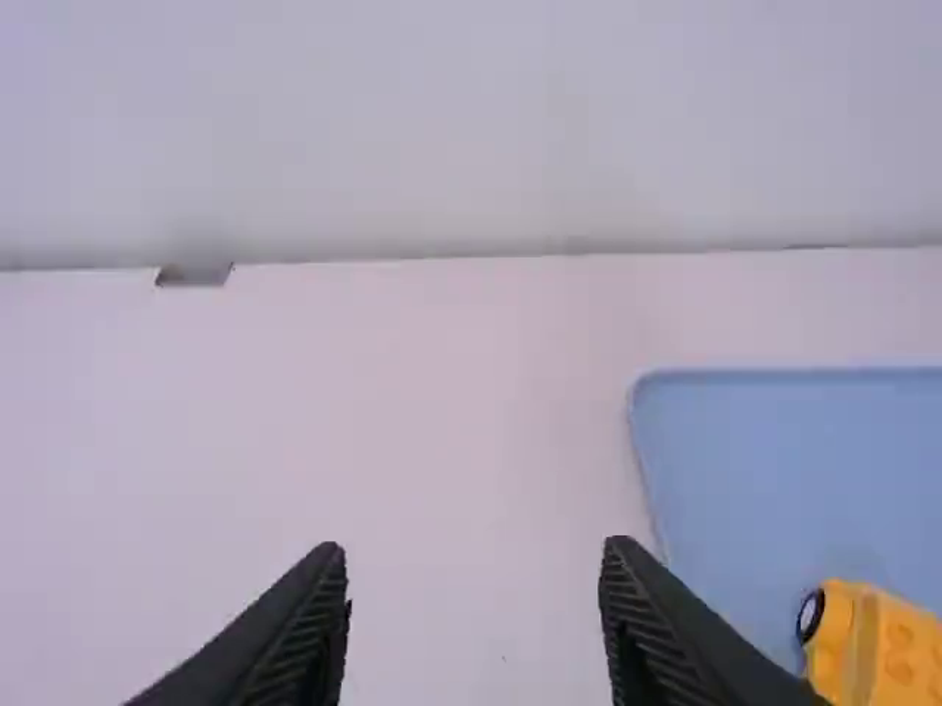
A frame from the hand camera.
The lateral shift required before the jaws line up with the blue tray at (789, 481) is 20.1 centimetres to the right.
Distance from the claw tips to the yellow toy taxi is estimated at 25.2 centimetres.
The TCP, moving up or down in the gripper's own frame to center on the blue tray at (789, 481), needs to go 15.8 centimetres down.
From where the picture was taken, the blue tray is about 36.7 centimetres away.
